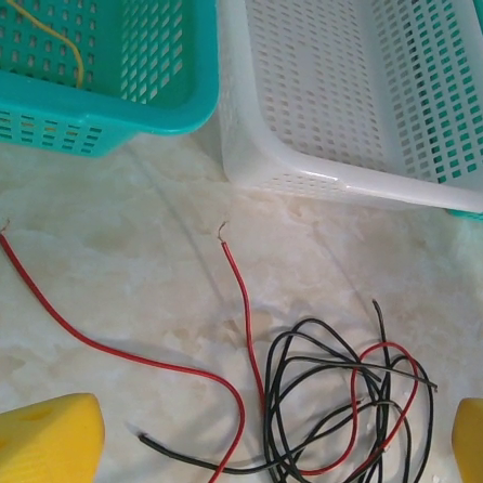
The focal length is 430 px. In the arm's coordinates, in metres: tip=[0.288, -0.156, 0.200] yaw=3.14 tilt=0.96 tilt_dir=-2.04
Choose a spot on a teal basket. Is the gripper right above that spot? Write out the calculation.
Teal basket: at (5, 76)
Going straight down, the gripper lands at: (101, 421)
Gap right in the picture ≈ -0.075 m
Gap up in the picture ≈ 0.125 m
Picture right, in the arm's axes = (cos(yaw), sin(yaw)) = (cos(3.14), sin(3.14)) = (-1.000, 0.002)
Picture up, in the arm's axes = (-sin(yaw), cos(yaw)) = (-0.002, -1.000)
Move = gap right × picture right + gap up × picture up = -0.075 × (-1.000, 0.002) + 0.125 × (-0.002, -1.000) = (0.075, -0.125) m
Target = tip + move = (0.288, -0.156) + (0.075, -0.125) = (0.363, -0.281) m
Distance to move = √(0.075² + (-0.125)²) = 0.146 m
Lined up (within 0.02 m)? 0.146 ≥ 0.02, so no
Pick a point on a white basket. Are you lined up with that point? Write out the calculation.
White basket: at (357, 100)
Going straight down, the gripper lands at: (101, 421)
Gap right in the picture ≈ 0.201 m
Gap up in the picture ≈ 0.307 m
Picture right, in the arm's axes = (cos(yaw), sin(yaw)) = (cos(3.14), sin(3.14)) = (-1.000, 0.002)
Picture up, in the arm's axes = (-sin(yaw), cos(yaw)) = (-0.002, -1.000)
Move = gap right × picture right + gap up × picture up = 0.201 × (-1.000, 0.002) + 0.307 × (-0.002, -1.000) = (-0.202, -0.307) m
Target = tip + move = (0.288, -0.156) + (-0.202, -0.307) = (0.086, -0.463) m
Distance to move = √((-0.202)² + (-0.307)²) = 0.367 m
Lined up (within 0.02 m)? 0.367 ≥ 0.02, so no
